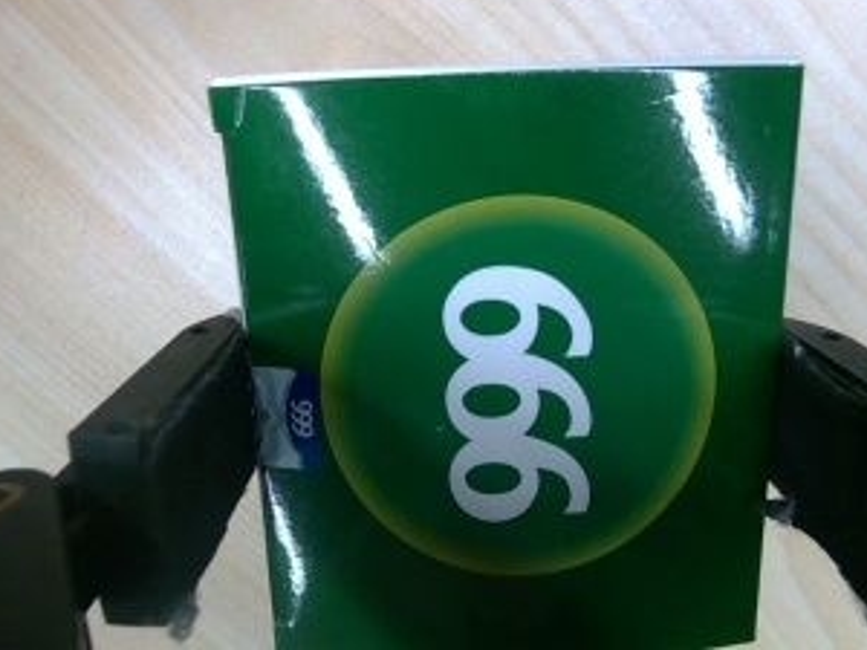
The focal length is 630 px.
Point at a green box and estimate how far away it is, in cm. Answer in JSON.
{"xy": [512, 223], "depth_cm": 7.9}
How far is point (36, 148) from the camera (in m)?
0.153
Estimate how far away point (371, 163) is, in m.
0.078
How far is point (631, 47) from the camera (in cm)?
15.0
